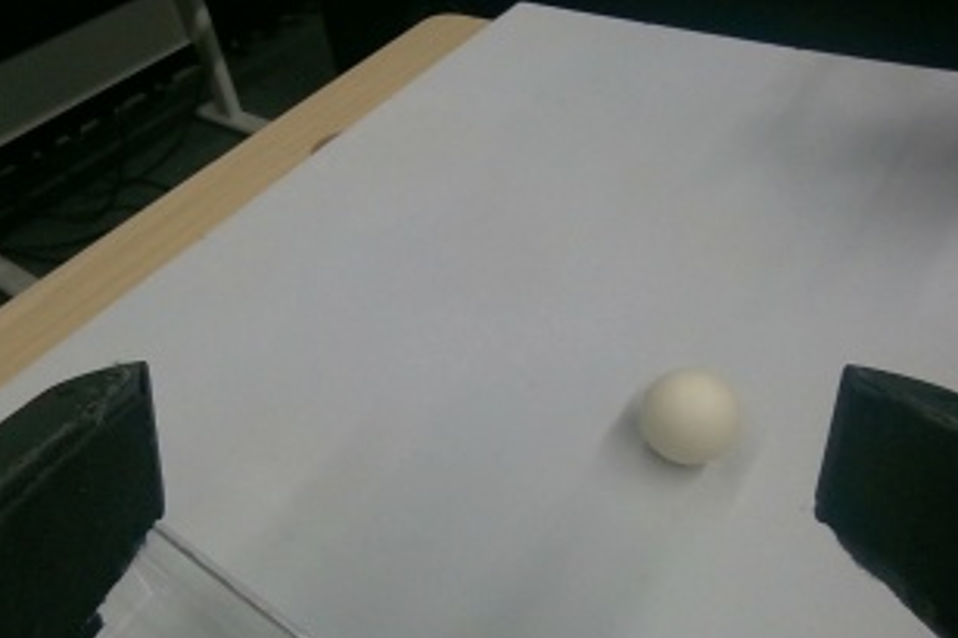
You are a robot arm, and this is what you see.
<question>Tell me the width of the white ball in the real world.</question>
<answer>3.8 centimeters.</answer>
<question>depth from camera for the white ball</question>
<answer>26.9 centimeters.</answer>
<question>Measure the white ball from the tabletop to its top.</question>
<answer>4.0 centimeters.</answer>
